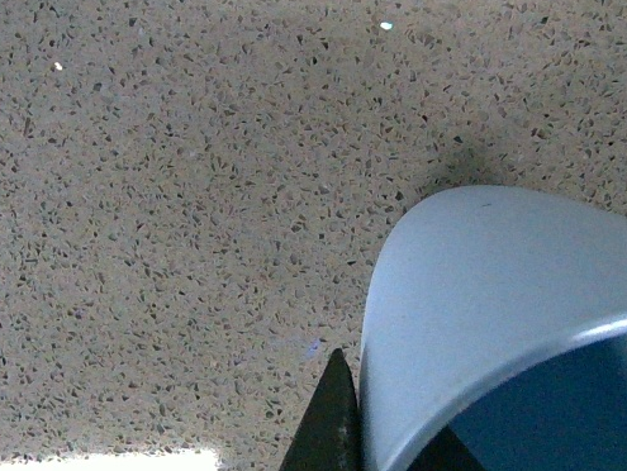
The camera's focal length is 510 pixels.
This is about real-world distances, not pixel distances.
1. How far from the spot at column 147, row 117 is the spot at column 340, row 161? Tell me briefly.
About 7.0 centimetres, straight-line.
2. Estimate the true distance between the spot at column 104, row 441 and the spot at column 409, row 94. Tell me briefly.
Roughly 17.1 centimetres in a straight line.
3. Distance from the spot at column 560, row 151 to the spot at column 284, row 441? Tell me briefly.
approx 14.1 centimetres
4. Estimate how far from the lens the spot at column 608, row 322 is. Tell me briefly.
Depth: 5.7 centimetres.
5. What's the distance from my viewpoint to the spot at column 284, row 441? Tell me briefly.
About 18.4 centimetres.
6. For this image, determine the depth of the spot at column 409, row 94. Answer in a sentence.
It's roughly 17.2 centimetres from the lens.
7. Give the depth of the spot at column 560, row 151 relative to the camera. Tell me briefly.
Approximately 17.0 centimetres.
